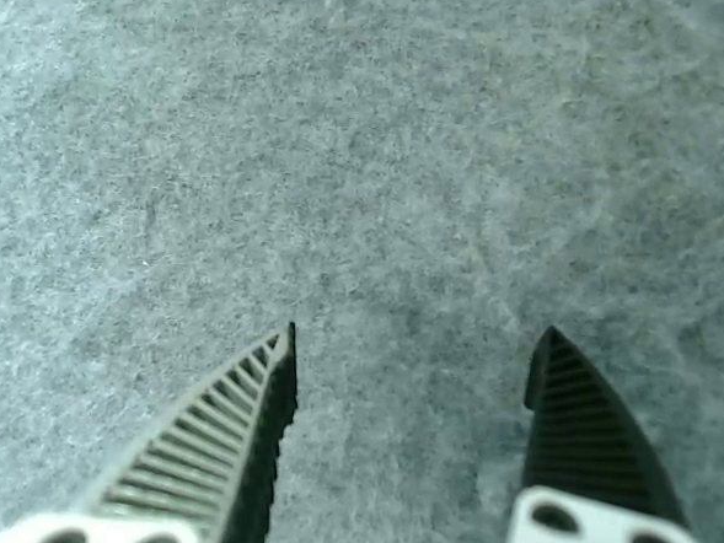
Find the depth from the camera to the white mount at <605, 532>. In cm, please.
7.1
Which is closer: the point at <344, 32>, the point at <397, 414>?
point at <397, 414>
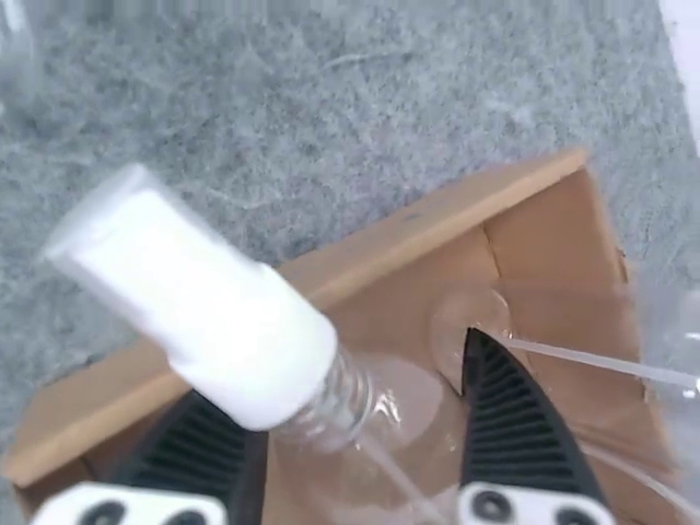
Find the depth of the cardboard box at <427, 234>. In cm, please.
12.6
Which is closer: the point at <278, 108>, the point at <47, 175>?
point at <47, 175>
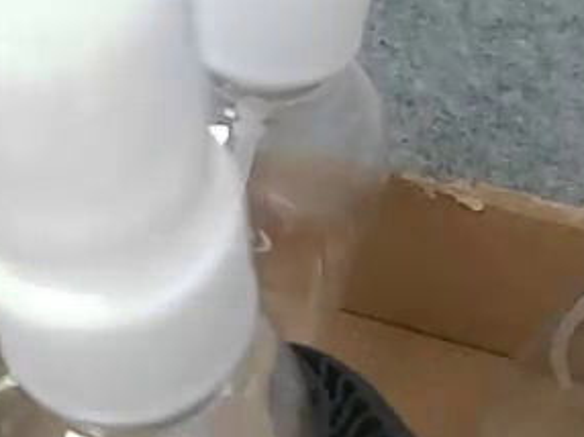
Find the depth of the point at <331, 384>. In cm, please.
11.5
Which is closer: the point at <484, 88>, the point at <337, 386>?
point at <337, 386>
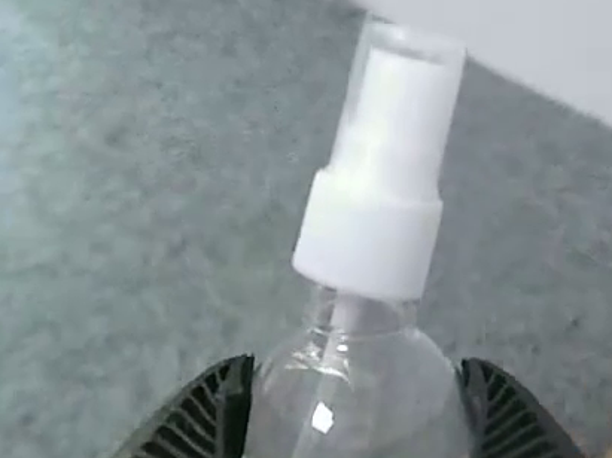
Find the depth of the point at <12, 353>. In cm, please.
35.5
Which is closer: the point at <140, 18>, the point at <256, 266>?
point at <256, 266>
